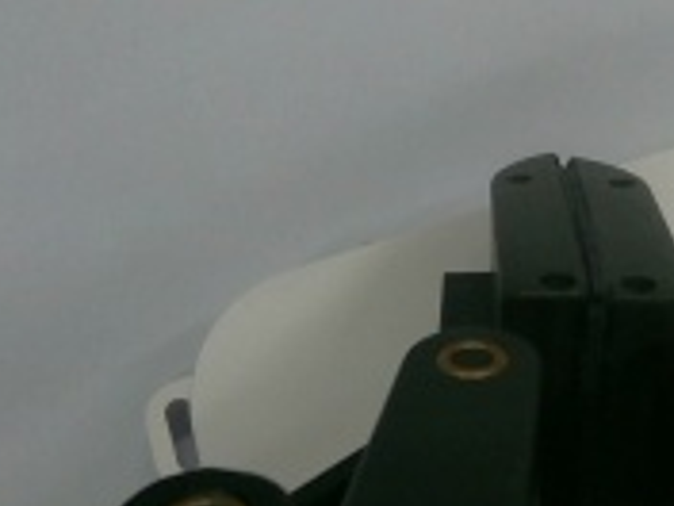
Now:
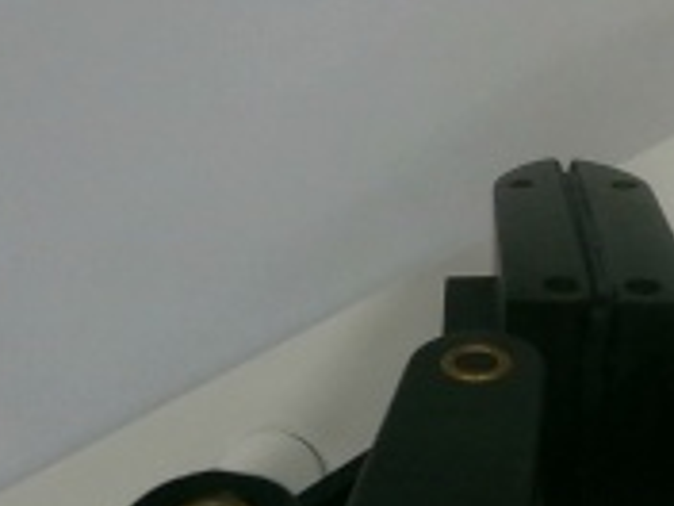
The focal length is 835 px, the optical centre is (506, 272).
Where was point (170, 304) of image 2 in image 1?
[605, 74]
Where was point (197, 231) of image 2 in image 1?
[630, 13]
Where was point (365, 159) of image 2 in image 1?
out of view
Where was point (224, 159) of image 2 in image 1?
out of view
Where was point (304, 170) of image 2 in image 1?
out of view
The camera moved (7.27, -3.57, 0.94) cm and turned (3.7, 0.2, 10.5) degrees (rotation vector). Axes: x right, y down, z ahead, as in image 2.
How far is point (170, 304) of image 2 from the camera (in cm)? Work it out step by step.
Same point in image 1: (605, 74)
Lens distortion: small
With the camera's turn undone = (605, 74) rotated by (-3.7, -0.2, -10.5) degrees = (568, 116)
Disparity in x = 568 - 170 = 398 px
Pixels from centre = 568 - 506 = 62 px
Depth = (focal length * move right - pixels from centre * move ahead) / disparity = (835 * 7.27 - 62 * 0.94) / 398 = (6070.45 - 58.28) / 398 = 6012.17 / 398 = 15.1 cm
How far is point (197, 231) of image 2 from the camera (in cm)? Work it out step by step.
Same point in image 1: (630, 13)
Lens distortion: small
With the camera's turn undone = (630, 13) rotated by (-3.7, -0.2, -10.5) degrees = (581, 53)
Disparity in x = 581 - 197 = 384 px
Pixels from centre = 581 - 506 = 75 px
Depth = (focal length * move right - pixels from centre * move ahead) / disparity = (835 * 7.27 - 75 * 0.94) / 384 = (6070.45 - 70.5) / 384 = 5999.95 / 384 = 15.6 cm
